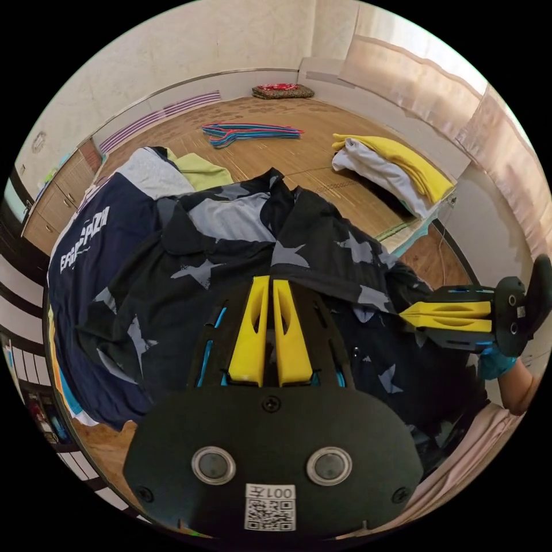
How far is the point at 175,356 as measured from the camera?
164mm

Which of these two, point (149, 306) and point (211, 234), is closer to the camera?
point (149, 306)

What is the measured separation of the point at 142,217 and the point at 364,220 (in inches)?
18.41

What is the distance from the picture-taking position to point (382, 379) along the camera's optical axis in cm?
18.5

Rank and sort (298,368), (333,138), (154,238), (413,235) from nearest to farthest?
1. (298,368)
2. (154,238)
3. (413,235)
4. (333,138)

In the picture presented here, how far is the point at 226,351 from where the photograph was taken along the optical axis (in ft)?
0.225

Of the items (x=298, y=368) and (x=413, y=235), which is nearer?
(x=298, y=368)

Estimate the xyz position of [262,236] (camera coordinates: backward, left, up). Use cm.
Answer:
(-25.6, 2.6, 7.0)

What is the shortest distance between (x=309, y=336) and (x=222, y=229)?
0.242 m

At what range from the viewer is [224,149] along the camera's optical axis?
0.437 meters

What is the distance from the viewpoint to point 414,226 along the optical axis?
33.3cm

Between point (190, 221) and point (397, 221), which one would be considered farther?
point (397, 221)

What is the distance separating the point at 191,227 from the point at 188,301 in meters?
0.119

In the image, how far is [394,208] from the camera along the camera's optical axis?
0.347m

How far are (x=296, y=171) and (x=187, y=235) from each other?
33.2 centimetres

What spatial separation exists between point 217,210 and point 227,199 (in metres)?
0.041

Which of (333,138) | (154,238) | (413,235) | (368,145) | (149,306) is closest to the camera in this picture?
(149,306)

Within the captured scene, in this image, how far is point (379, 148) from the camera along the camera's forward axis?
256mm

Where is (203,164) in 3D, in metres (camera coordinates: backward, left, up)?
(-0.332, 0.195, 0.301)

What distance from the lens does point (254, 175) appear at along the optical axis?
364 millimetres

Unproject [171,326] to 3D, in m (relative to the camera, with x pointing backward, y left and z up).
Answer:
(-0.172, 0.136, -0.059)

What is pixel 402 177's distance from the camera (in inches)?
10.08

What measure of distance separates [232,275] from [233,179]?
0.951 ft
